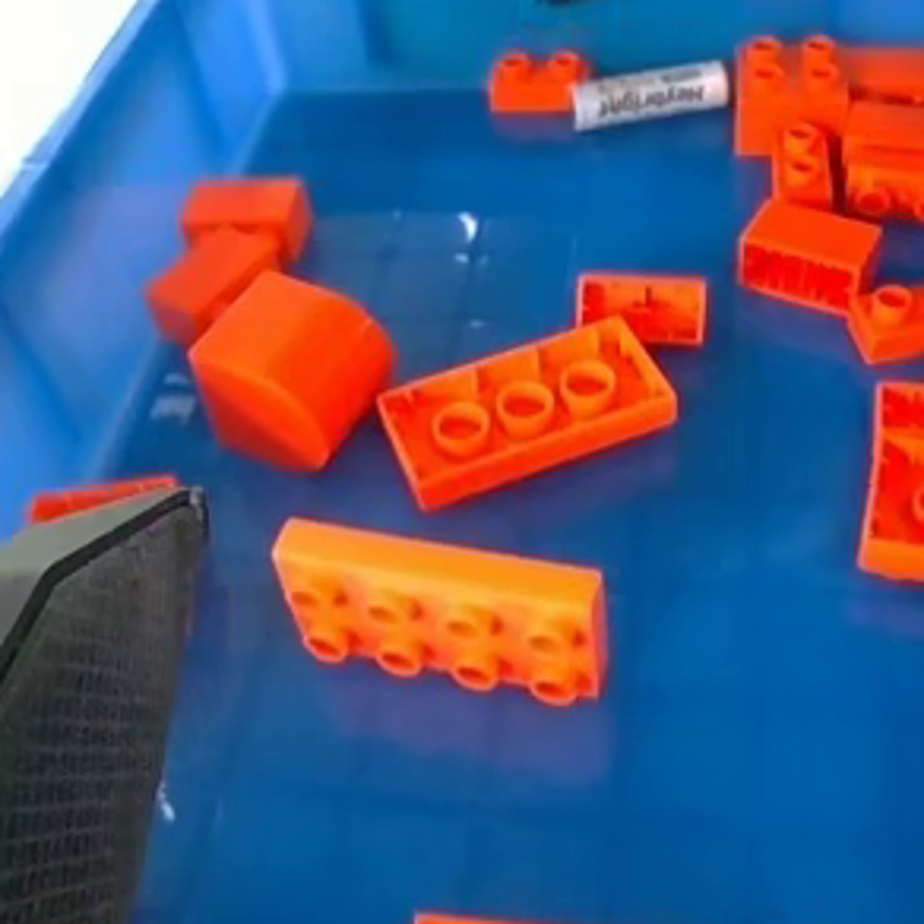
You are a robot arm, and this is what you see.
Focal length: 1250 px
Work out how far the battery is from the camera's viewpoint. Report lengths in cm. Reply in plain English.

34.4 centimetres from the camera.

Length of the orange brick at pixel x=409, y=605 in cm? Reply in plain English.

around 5.9 centimetres

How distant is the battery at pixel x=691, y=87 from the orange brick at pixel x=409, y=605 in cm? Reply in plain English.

Roughly 18.7 centimetres.

